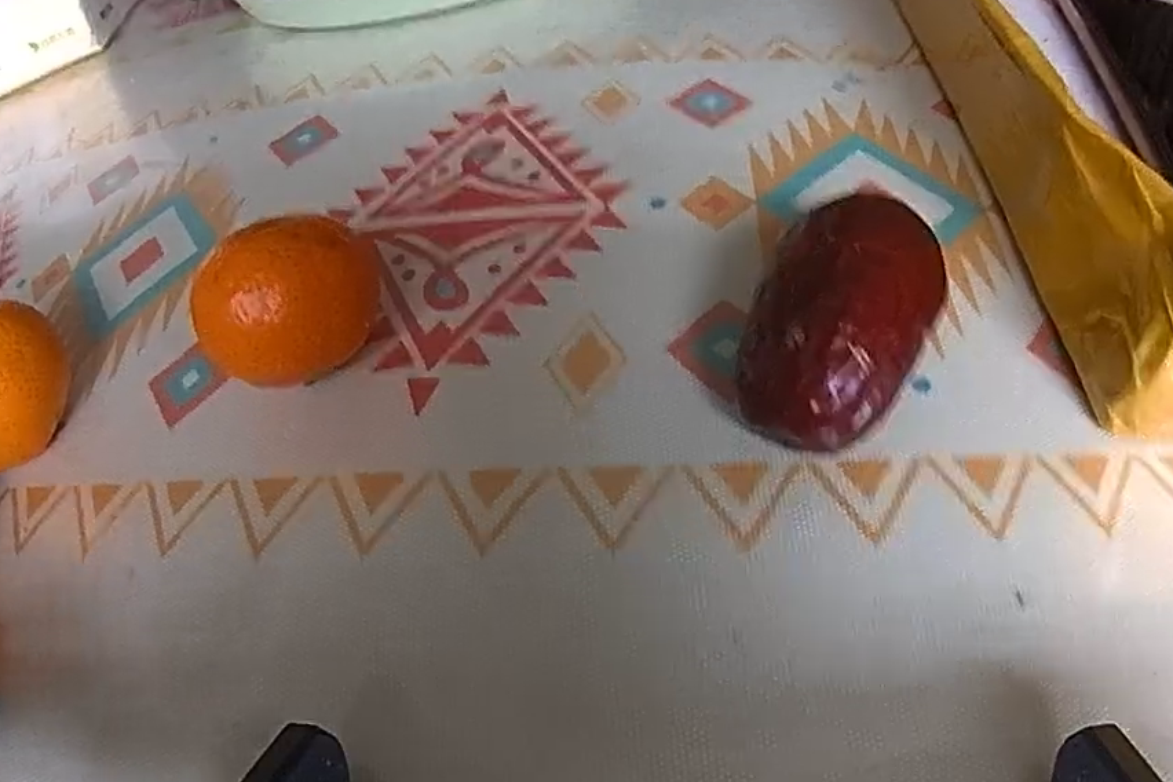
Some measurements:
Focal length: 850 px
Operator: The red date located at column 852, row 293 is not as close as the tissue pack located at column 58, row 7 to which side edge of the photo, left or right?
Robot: Left
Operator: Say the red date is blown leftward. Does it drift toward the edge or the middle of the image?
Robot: The middle
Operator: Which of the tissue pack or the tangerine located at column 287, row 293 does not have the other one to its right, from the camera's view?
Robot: The tangerine
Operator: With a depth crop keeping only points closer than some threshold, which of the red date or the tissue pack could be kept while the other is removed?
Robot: The red date
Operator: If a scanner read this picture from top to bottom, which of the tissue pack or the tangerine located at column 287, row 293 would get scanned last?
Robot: The tangerine
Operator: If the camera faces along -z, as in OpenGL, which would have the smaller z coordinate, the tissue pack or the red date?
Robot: The tissue pack
